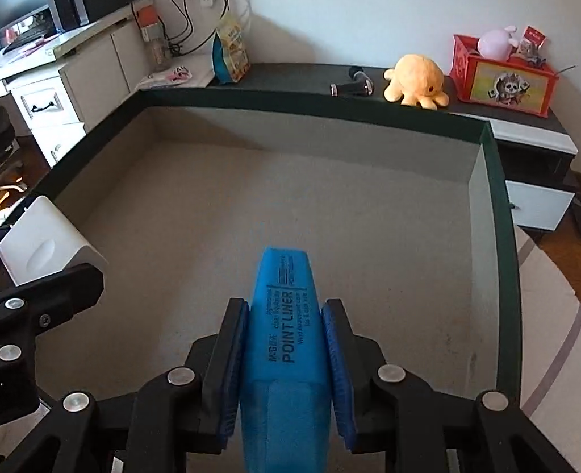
Q1. Looking at this photo, what's the depth of the blue highlighter? Give it in centimeters. Roughly is fine. Leave out the unit. If it isn't there, say "None".
A1. 10

Q2. Which has more distance from the camera: the spot at pixel 548,177 or the spot at pixel 113,106?
A2. spot at pixel 113,106

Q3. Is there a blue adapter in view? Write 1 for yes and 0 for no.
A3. 0

